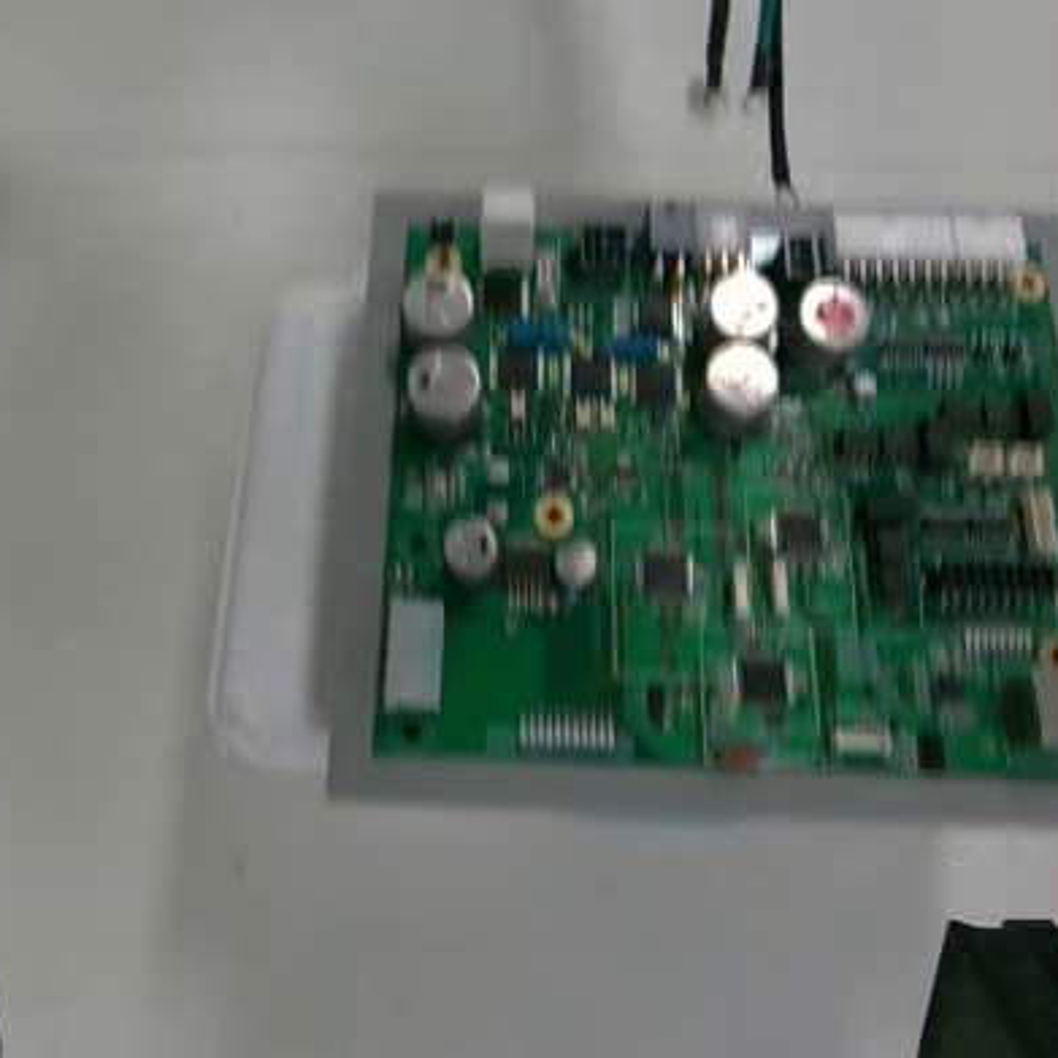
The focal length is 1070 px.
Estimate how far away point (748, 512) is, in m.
0.26
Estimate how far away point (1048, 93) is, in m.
0.49
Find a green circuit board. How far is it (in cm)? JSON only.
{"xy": [918, 545], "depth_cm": 25.6}
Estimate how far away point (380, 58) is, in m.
0.49
